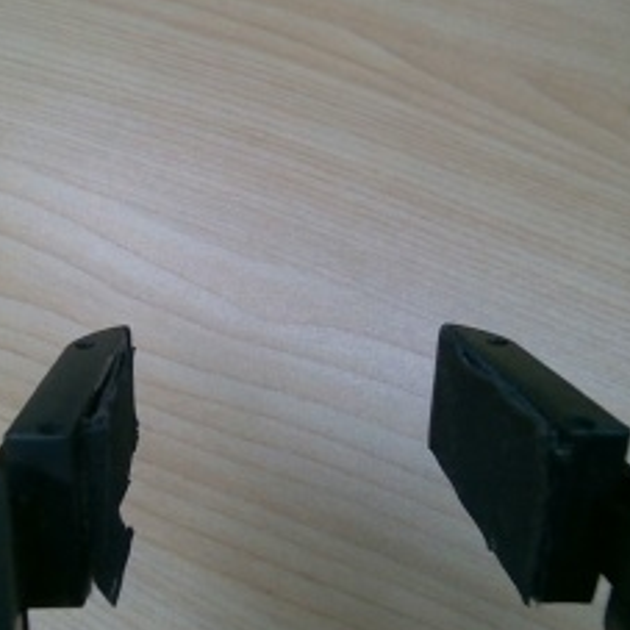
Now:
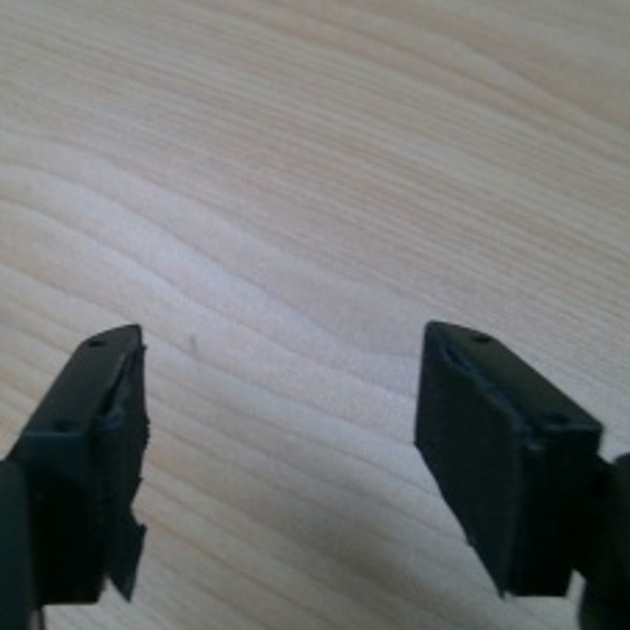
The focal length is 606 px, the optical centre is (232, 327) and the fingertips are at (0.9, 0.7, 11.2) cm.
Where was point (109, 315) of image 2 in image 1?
[47, 313]
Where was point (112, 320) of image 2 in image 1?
[50, 318]
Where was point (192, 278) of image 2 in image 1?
[118, 273]
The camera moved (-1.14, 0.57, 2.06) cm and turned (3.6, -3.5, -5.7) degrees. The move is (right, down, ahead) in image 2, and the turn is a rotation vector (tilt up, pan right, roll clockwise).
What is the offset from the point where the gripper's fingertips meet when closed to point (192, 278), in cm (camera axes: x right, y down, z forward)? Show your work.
Same point in image 1: (118, 273)
Lens distortion: small
Corrected for the turn = (118, 273) rotated by (-3.6, 3.5, 5.7) degrees = (160, 302)
Disparity in x = 160 - 192 = -32 px
Pixels from centre = 160 - 232 = -72 px
Depth = (focal length · move right - pixels from centre · move ahead) / disparity = (606 · (-1.14) - (-72) · 2.06) / (-32) = (-690.84 - (-148.32)) / (-32) = -542.52 / (-32) = 17.0 cm
Right of the camera = (x - centre x) · depth / focal length = (192 - 232) · 17.0 / 606 = -1.1 cm
Down from the camera = (y - centre y) · depth / focal length = (278 - 327) · 17.0 / 606 = -1.4 cm
Offset = (right, down, depth) - fingertips = (-1.1, -1.4, 17.0) - (0.9, 0.7, 11.2) = (-2.0, -2.1, 5.8) cm
Between the fingers? no
